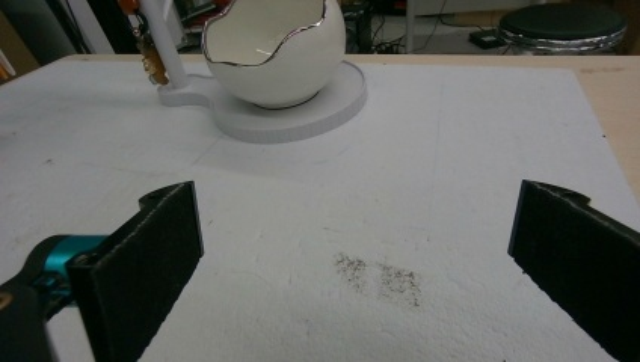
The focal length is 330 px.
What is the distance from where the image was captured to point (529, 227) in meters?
0.083

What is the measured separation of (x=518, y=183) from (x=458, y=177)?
0.131 ft

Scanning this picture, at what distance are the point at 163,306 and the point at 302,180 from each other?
0.621 feet

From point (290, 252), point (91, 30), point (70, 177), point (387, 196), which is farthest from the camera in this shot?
point (91, 30)

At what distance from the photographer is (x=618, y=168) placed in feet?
0.747

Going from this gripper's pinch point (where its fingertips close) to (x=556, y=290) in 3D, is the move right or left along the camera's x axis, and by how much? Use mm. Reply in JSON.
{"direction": "right", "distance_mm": 46}

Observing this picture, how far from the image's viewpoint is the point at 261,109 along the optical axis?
0.324 meters

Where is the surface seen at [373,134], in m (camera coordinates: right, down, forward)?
(0.048, -0.041, 0.294)

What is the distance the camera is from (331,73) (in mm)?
306

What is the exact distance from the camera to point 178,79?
38.9cm

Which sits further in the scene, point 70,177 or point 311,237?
point 70,177

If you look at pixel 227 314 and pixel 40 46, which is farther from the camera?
pixel 40 46

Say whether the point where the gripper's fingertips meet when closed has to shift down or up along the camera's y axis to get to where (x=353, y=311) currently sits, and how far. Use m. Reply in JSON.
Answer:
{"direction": "down", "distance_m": 0.063}

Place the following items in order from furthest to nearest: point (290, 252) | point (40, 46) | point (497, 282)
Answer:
point (40, 46) > point (290, 252) > point (497, 282)

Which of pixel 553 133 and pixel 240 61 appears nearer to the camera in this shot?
pixel 553 133

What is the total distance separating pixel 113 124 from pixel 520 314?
42.0 cm

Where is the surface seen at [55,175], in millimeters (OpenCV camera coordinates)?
(-252, -4, 310)

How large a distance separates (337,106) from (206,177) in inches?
5.36

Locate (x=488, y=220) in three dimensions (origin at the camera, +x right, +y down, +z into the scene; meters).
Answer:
(0.107, 0.026, 0.208)

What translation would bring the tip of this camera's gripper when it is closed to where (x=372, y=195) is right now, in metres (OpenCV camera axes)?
(0.029, 0.004, 0.125)

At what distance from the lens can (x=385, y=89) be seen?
1.164 ft

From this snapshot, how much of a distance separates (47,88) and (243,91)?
40.3 centimetres

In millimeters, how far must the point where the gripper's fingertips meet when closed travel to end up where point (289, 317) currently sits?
97

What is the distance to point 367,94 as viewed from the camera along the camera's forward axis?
35.1cm

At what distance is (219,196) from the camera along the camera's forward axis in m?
0.257

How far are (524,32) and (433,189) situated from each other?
94.4 centimetres

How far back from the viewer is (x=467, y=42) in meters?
2.023
